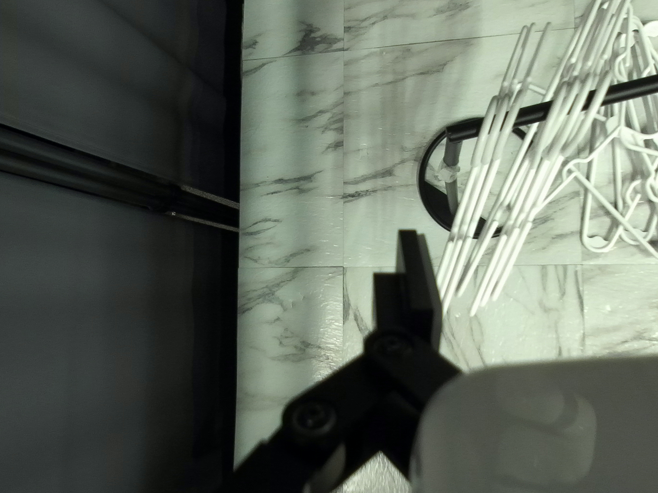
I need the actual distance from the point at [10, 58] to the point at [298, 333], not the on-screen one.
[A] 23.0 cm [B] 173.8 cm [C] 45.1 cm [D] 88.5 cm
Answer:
C
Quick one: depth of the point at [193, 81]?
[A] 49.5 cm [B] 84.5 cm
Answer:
B
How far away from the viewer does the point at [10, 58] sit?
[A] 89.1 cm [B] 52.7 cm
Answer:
B
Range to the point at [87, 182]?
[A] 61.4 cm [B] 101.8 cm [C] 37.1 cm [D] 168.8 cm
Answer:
A
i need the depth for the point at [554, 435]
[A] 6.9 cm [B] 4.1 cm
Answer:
A
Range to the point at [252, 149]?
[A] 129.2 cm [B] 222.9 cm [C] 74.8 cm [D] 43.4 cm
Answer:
C
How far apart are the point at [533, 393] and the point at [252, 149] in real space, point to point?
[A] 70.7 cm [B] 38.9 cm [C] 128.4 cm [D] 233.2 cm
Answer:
A
